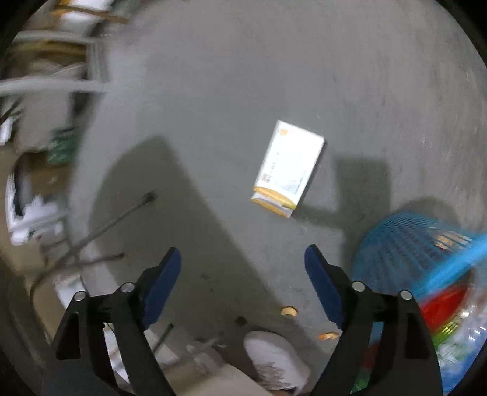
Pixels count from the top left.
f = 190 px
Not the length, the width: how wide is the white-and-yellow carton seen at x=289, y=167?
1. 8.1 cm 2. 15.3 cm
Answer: 1. 8.1 cm
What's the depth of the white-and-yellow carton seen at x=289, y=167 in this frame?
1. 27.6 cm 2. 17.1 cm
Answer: 1. 27.6 cm
